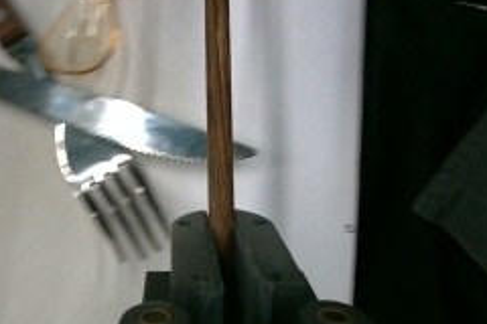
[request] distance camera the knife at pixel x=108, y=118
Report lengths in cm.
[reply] approximately 16.0 cm
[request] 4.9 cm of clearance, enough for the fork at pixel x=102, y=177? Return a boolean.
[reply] true
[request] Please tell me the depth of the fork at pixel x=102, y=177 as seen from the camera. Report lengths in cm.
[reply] approximately 16.3 cm
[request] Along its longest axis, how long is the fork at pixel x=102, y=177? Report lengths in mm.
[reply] approximately 55 mm
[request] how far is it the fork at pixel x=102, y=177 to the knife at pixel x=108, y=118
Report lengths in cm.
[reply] approximately 2.1 cm
